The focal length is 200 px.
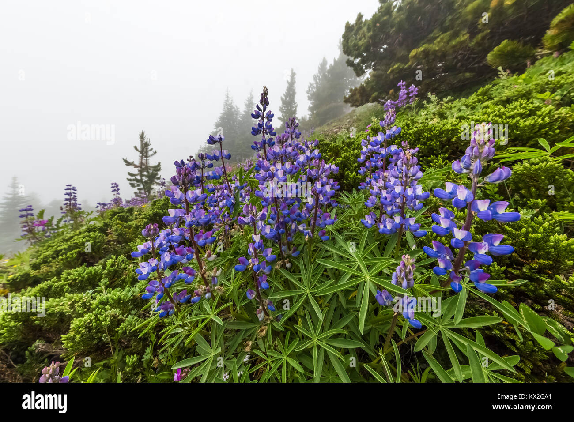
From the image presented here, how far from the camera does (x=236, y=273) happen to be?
2.08 metres

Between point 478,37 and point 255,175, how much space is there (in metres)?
11.6

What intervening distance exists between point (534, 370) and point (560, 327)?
0.35 meters

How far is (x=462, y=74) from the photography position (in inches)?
327

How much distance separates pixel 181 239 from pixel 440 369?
199 cm

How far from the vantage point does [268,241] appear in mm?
2320

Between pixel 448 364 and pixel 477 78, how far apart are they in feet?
37.4

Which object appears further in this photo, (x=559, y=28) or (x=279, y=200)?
(x=559, y=28)

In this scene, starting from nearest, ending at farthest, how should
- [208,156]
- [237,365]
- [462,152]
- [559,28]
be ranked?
1. [237,365]
2. [208,156]
3. [462,152]
4. [559,28]

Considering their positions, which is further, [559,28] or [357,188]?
[559,28]

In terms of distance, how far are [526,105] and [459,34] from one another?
9.67m

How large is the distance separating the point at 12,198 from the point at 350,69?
103 m

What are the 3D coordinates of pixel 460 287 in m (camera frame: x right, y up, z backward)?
(0.98, -0.43, -1.14)

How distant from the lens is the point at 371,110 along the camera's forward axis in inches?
509

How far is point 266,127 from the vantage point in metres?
2.65

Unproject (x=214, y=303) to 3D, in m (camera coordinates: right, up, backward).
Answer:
(-0.59, -0.75, -1.63)

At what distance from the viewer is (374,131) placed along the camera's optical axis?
4.16 meters

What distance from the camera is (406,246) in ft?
7.18

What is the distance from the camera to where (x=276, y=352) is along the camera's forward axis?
4.98 ft

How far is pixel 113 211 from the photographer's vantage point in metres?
5.83

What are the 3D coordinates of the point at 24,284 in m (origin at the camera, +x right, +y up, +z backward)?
(-4.64, -1.31, -3.55)

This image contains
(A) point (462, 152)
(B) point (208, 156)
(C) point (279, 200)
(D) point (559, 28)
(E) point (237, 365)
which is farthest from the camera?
(D) point (559, 28)

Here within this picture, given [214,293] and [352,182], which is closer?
[214,293]
